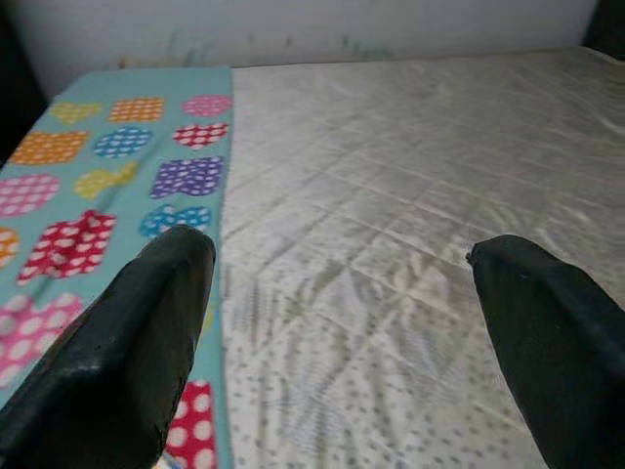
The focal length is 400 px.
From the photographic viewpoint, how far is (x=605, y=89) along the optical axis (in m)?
1.096

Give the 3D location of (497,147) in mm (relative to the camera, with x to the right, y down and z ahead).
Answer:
(396, -183, 858)

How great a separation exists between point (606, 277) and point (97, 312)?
684mm

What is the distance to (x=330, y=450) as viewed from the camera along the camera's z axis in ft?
1.315

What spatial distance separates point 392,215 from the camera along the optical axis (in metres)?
0.682

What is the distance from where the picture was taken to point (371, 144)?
0.871m

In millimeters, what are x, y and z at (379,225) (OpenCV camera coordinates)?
(109, -11, 665)

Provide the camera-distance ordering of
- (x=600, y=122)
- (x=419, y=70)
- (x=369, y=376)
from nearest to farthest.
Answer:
(x=369, y=376) → (x=600, y=122) → (x=419, y=70)

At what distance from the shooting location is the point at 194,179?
0.768 m

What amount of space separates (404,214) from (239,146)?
402 millimetres

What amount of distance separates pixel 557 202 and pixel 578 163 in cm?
16.9

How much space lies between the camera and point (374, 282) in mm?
569

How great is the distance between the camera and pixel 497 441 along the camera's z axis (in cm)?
40.3

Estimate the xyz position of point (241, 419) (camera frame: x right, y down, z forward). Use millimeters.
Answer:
(-77, 199, 424)

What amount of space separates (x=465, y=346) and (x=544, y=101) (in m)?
0.846

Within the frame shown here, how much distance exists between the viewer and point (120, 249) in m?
0.619

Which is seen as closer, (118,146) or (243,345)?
(243,345)

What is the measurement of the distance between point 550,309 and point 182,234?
0.074 meters

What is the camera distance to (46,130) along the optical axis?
914 millimetres

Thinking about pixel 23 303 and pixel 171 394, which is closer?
pixel 171 394

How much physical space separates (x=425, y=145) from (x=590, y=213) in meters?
0.335

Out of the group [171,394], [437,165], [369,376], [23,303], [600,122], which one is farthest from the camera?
[600,122]

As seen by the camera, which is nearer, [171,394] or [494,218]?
[171,394]
